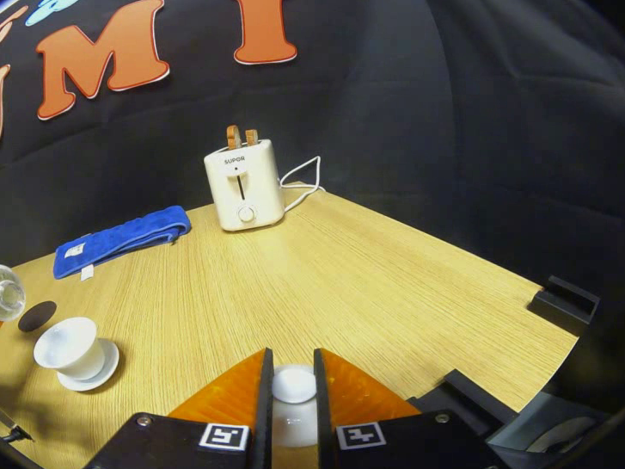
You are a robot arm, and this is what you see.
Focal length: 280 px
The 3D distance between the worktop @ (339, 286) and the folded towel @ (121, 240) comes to 50.0 cm.
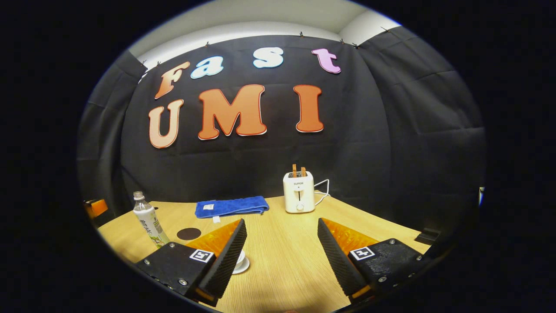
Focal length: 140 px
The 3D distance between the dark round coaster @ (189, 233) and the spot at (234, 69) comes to 98.2 cm.
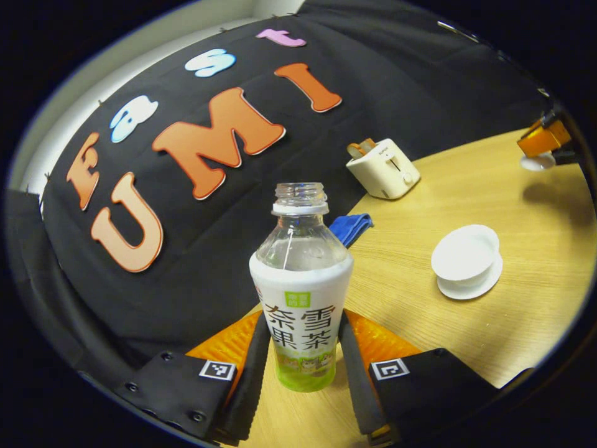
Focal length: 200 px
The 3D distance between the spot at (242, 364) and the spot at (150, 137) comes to 78.5 cm.
